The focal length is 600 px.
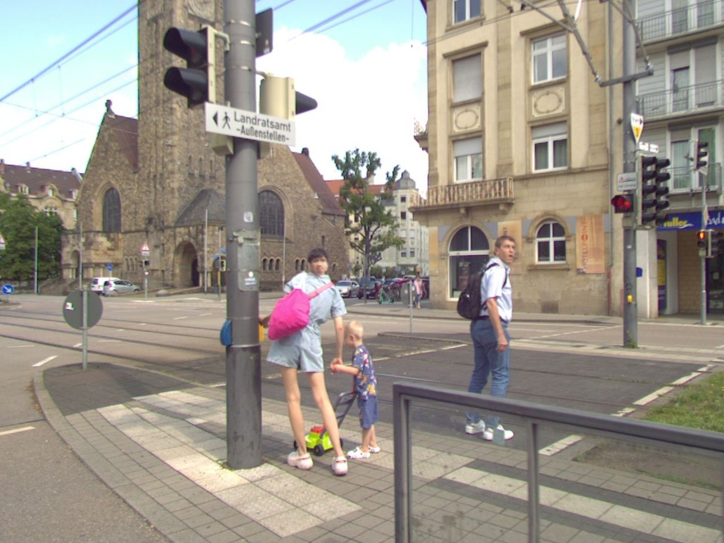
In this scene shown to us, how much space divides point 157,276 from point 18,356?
5498 cm

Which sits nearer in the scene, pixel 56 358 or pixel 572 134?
pixel 56 358

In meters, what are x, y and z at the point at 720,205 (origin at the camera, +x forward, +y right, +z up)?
(22.47, 13.60, 2.44)

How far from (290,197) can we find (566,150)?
182 feet

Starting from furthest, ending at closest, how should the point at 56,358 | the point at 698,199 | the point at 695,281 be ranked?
the point at 695,281, the point at 698,199, the point at 56,358

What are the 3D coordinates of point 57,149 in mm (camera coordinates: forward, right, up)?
(24058, -11911, 4643)

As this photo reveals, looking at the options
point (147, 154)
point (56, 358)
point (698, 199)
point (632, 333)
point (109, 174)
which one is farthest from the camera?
point (109, 174)

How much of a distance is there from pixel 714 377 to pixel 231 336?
10.9 meters

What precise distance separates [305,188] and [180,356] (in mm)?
68948

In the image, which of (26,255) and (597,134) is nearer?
(597,134)

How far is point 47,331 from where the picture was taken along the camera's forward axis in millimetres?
17436

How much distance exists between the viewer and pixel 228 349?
480 inches

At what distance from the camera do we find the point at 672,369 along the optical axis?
884 cm

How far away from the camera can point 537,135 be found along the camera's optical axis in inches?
981

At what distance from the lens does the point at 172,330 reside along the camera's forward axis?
17.1m

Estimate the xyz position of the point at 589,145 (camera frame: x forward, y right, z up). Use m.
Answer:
(23.25, 8.88, 4.78)

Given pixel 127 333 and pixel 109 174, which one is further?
pixel 109 174

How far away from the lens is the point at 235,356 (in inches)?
444

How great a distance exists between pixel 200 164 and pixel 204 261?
12.4 meters

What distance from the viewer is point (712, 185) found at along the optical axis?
812 inches

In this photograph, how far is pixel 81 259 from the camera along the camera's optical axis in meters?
72.3

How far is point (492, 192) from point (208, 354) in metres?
17.0

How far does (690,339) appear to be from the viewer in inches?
541
